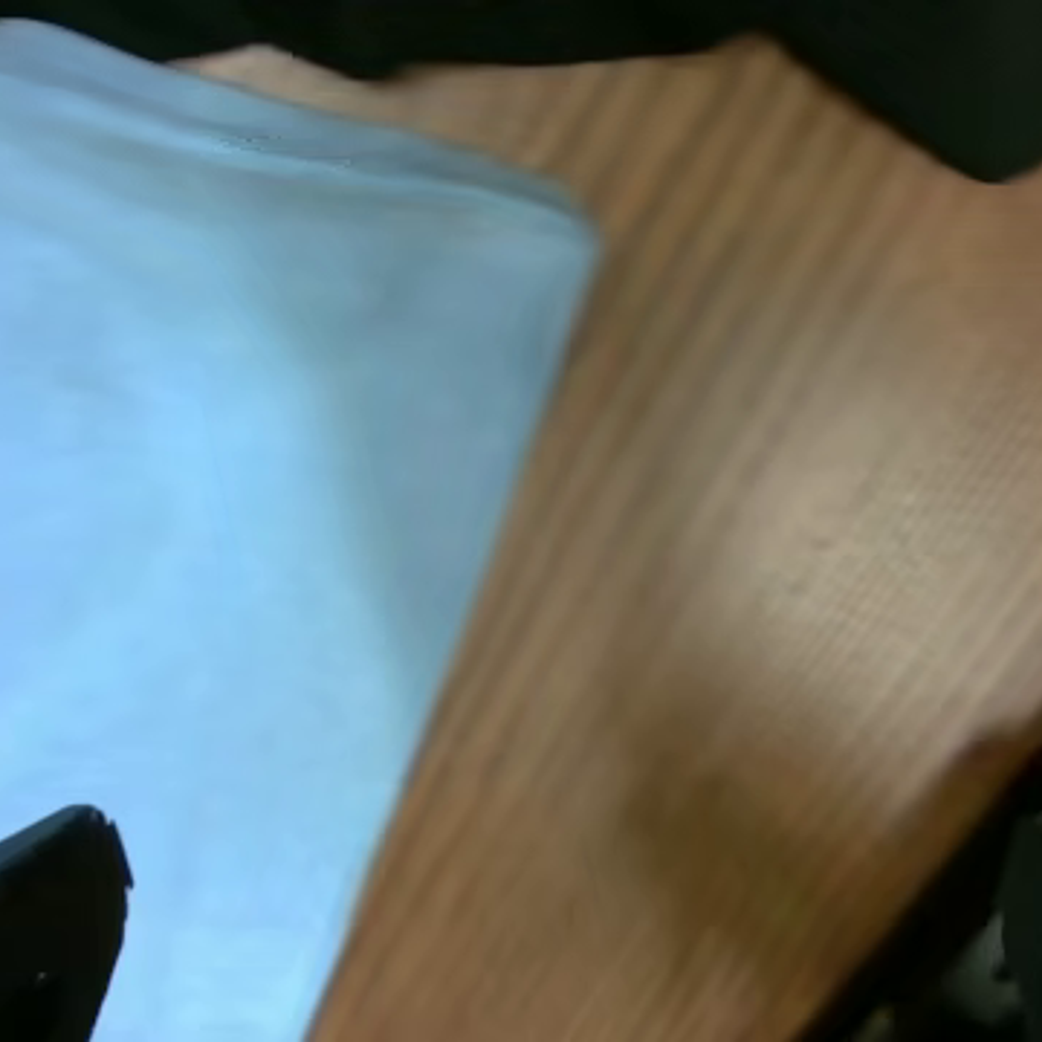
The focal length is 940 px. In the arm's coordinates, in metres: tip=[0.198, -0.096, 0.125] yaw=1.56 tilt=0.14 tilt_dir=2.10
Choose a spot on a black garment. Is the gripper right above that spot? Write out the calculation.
Black garment: pixel (991, 76)
Going straight down, the gripper lands at: (493, 468)
Gap right in the picture ≈ 0.101 m
Gap up in the picture ≈ 0.084 m
Picture right, in the arm's axes = (cos(yaw), sin(yaw)) = (cos(1.56), sin(1.56)) = (0.011, 1.000)
Picture up, in the arm's axes = (-sin(yaw), cos(yaw)) = (-1.000, 0.011)
Move = gap right × picture right + gap up × picture up = 0.101 × (0.011, 1.000) + 0.084 × (-1.000, 0.011) = (-0.083, 0.102) m
Goal = tip + move = (0.198, -0.096) + (-0.083, 0.102) = (0.115, 0.006) m
Distance to move = √((-0.083)² + 0.102²) = 0.132 m
Lined up (within 0.02 m)? 0.132 ≥ 0.02, so no
